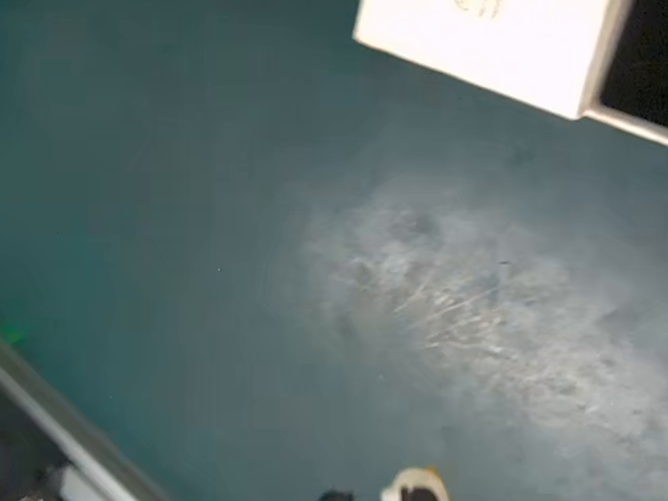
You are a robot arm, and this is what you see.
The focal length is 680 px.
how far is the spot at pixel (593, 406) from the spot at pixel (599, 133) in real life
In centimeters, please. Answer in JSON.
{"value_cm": 9.2}
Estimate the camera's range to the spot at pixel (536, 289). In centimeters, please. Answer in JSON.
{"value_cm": 25.1}
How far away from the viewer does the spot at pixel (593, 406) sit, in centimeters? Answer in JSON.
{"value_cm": 25.0}
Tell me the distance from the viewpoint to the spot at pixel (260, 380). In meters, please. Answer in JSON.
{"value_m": 0.334}
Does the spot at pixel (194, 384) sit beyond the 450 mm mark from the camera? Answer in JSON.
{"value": false}
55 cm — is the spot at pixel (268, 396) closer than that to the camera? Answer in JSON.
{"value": true}
